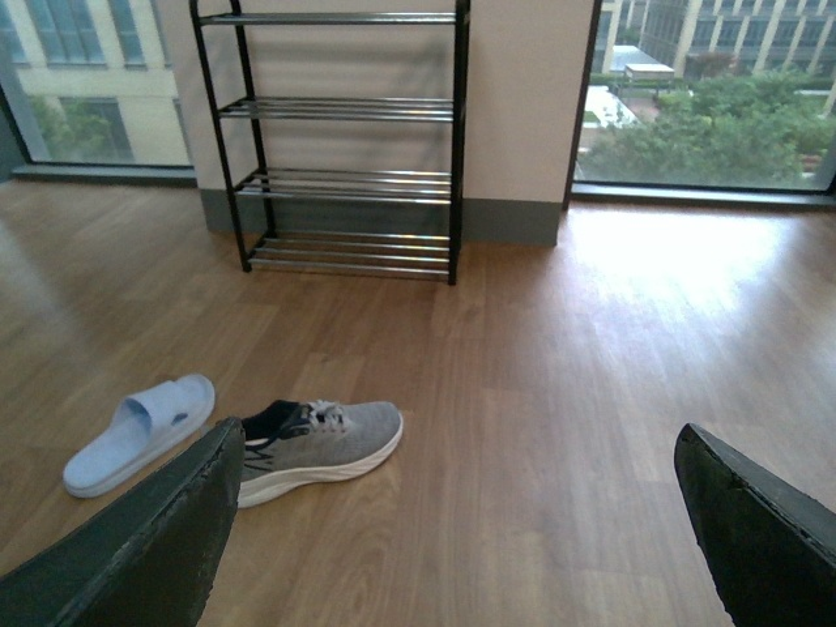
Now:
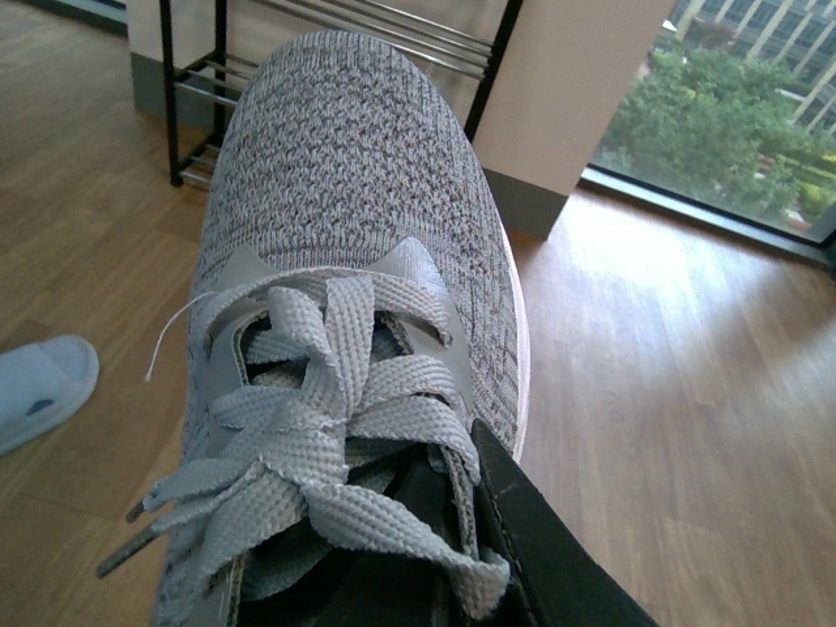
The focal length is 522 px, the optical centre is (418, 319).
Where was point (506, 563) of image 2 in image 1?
on the gripper
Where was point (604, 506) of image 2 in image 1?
hidden
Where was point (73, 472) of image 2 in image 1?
hidden
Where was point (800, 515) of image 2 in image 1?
out of view
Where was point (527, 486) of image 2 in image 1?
on the gripper
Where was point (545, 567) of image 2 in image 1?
on the gripper
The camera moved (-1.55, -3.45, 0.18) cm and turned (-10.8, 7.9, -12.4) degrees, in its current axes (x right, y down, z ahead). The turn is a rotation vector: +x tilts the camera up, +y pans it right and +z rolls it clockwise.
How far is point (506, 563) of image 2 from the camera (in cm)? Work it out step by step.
Same point in image 1: it moves with the camera, so can't triangulate
Depth by eye ≈ 6.3 cm
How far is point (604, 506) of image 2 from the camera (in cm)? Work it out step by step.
Same point in image 1: hidden, so can't triangulate
Depth by eye ≈ 74.6 cm
